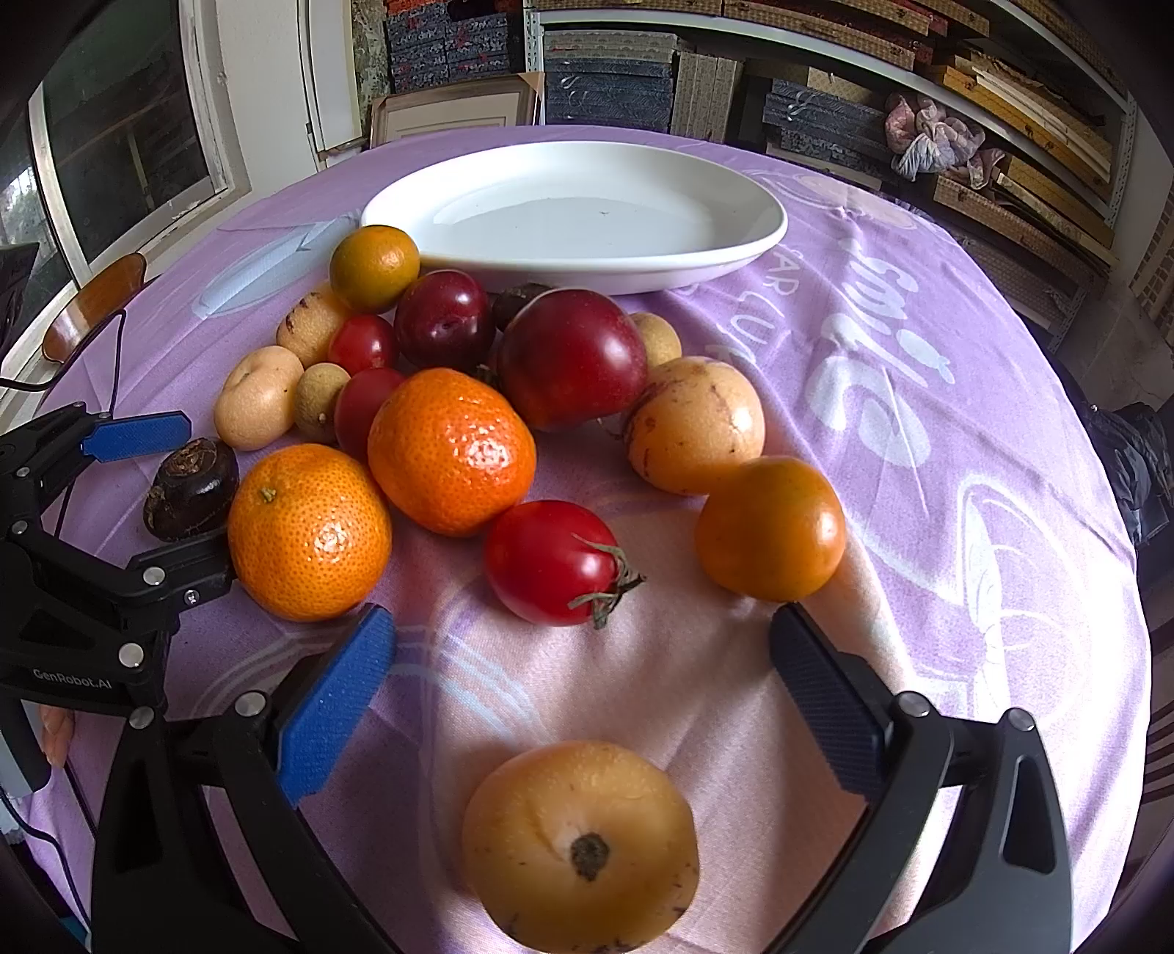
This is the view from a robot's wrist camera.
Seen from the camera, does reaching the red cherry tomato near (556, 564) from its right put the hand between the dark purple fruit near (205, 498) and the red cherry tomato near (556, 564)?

No.

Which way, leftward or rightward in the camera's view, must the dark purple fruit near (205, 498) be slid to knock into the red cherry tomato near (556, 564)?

Rightward.

